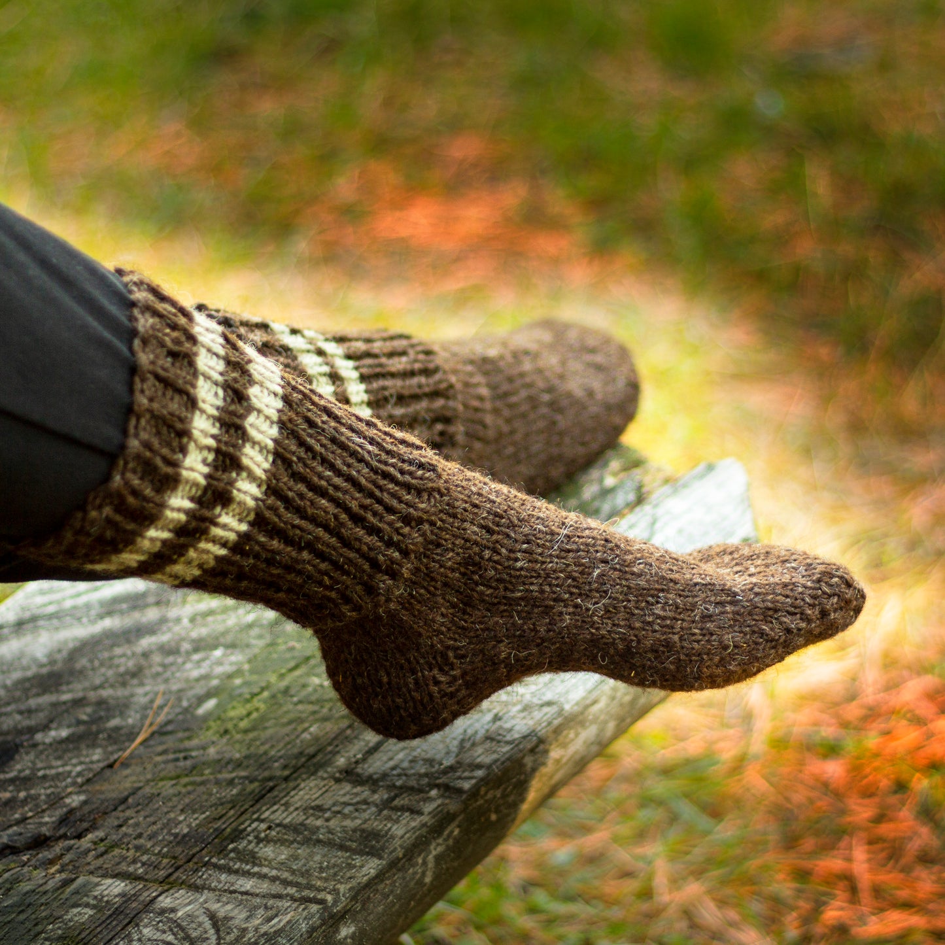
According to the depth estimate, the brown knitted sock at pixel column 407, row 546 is 68.6 centimetres from the camera.
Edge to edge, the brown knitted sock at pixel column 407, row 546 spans 13.0 centimetres.
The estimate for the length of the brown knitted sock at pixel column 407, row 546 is 35.5 centimetres.
